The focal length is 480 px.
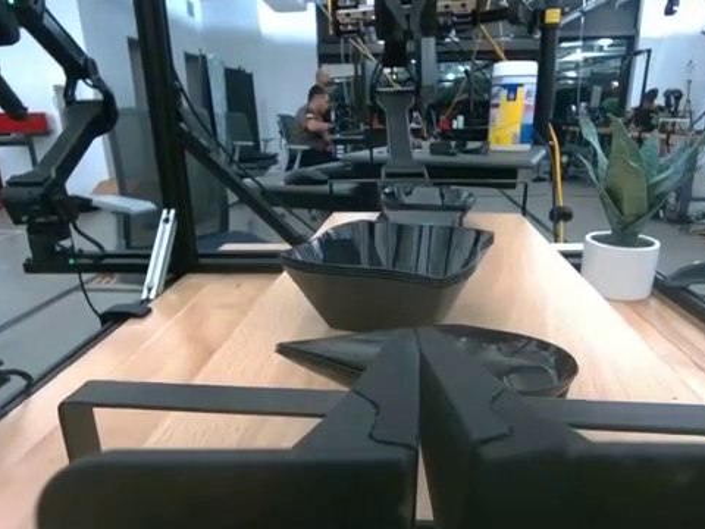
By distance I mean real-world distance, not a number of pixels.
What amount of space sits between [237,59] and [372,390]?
18.342 feet

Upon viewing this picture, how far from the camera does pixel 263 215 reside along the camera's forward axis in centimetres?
75.3

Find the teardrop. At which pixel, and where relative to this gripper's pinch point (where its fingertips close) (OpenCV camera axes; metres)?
[500,357], offset (0.036, 0.013, 0.053)

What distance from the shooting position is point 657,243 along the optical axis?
2.073 ft

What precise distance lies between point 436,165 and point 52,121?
527.9 centimetres

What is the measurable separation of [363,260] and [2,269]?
13.616 feet

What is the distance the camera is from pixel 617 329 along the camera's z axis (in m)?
0.22

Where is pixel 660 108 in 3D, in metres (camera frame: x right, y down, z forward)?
(2.903, -1.477, 4.353)

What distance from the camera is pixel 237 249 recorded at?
0.88m

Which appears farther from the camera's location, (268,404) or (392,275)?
(392,275)

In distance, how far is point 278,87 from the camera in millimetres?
5068

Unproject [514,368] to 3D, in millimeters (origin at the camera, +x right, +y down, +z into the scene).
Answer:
(54, 34, 155)

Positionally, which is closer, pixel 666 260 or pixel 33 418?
pixel 33 418

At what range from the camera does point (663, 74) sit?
4292 millimetres

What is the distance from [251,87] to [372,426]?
579.1 cm

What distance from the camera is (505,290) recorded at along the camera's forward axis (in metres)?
0.28

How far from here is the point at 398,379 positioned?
0.08 m

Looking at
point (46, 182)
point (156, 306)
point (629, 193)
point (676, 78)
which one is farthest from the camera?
point (676, 78)
